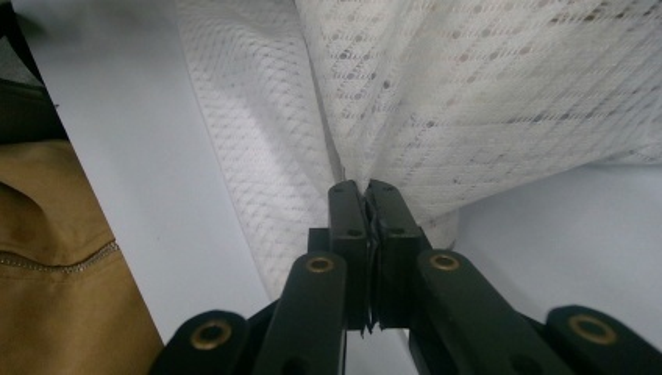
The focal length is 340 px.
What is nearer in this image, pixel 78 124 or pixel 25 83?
pixel 78 124

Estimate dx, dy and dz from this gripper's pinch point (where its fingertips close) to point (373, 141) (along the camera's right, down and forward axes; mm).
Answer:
(7, -24, 14)

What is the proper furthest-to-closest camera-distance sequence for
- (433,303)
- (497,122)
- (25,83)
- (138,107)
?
(25,83), (138,107), (497,122), (433,303)

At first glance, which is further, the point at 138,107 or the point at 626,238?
the point at 138,107

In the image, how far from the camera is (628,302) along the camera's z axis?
0.410ft

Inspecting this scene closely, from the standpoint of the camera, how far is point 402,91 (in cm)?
13.0

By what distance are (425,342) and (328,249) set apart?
0.030 meters

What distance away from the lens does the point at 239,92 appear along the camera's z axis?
0.181 m

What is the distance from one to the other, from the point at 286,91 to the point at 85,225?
167 mm

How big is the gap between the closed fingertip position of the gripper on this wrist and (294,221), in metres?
0.046

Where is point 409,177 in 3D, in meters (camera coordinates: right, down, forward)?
(0.030, -0.004, 0.128)

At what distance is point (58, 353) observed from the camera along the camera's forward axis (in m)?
0.182

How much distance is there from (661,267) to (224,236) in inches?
7.08

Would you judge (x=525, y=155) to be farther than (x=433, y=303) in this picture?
Yes

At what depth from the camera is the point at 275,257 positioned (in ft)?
0.475

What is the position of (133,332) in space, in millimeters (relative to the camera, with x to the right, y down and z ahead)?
(-112, 83, 192)

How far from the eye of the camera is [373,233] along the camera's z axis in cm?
8.8

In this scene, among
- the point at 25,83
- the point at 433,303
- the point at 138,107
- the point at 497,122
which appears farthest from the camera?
the point at 25,83

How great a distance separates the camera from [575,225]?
0.136 meters

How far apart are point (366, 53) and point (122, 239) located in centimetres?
15.3

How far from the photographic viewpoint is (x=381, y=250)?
0.259 ft

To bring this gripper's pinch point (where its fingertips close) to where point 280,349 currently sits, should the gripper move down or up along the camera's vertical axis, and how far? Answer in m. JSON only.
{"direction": "down", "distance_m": 0.017}

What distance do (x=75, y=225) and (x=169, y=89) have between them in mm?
112

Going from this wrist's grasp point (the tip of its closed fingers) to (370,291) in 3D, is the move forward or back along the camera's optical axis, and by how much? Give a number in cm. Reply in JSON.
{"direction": "back", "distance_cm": 3.0}

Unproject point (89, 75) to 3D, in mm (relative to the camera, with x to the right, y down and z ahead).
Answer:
(-158, -73, 221)

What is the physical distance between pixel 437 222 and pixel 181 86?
0.165 m

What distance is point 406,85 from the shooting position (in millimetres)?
129
